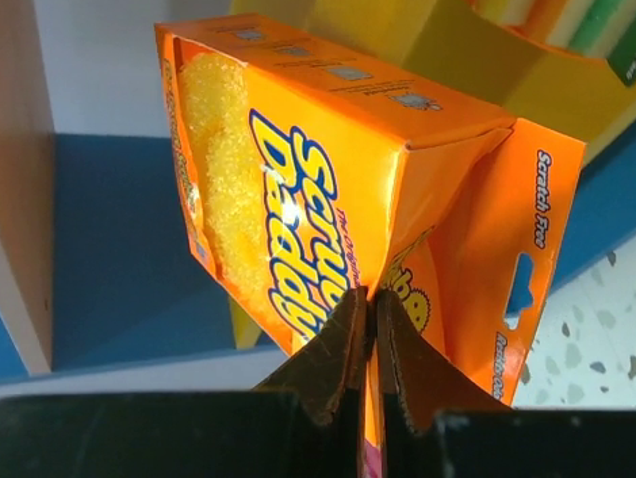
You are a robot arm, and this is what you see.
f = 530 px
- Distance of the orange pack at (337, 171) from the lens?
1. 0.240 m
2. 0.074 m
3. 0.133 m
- 3
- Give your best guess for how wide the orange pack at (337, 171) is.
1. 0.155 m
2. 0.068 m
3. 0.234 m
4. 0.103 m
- 4
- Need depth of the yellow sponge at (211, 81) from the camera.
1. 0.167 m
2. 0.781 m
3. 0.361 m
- 1
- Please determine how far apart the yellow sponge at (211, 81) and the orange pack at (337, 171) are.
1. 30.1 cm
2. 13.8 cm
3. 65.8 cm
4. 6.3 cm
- 4
